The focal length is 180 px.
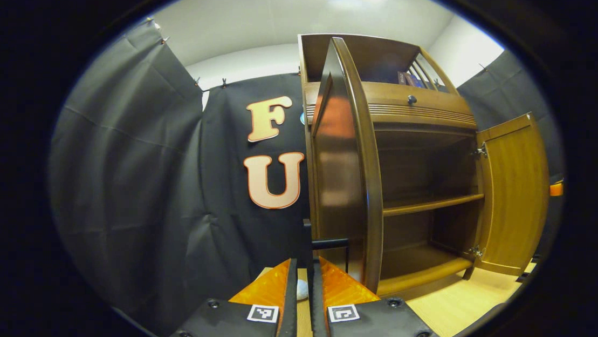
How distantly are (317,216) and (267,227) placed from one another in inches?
25.32

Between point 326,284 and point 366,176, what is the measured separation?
0.348 ft

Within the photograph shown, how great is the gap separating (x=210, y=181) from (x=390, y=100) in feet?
3.213

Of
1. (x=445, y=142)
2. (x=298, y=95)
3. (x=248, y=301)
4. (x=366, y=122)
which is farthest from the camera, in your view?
(x=298, y=95)

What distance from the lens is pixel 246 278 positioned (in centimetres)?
82.3

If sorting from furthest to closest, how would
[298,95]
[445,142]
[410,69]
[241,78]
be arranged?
1. [241,78]
2. [298,95]
3. [410,69]
4. [445,142]

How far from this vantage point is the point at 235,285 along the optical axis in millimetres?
757

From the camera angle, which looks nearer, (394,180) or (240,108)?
(394,180)

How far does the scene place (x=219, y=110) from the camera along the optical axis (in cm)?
105.2

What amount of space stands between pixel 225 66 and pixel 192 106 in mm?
710

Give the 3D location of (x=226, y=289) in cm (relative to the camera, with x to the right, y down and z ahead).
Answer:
(-43.2, 78.7, 70.5)

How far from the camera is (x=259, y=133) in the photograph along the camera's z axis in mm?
962

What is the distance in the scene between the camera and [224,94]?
1095 mm

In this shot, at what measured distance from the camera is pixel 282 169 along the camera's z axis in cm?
91.3

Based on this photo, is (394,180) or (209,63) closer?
(394,180)

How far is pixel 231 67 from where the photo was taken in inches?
48.62

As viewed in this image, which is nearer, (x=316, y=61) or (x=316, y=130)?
(x=316, y=130)

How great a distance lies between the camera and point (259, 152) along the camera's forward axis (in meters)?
0.951

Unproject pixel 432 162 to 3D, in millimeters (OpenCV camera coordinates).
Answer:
(643, -49, 655)

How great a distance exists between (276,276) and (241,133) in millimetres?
1006

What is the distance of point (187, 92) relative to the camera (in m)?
0.853

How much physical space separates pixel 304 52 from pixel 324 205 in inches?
31.85

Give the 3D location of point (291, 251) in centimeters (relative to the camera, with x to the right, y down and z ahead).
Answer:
(-4.2, 53.6, 87.6)
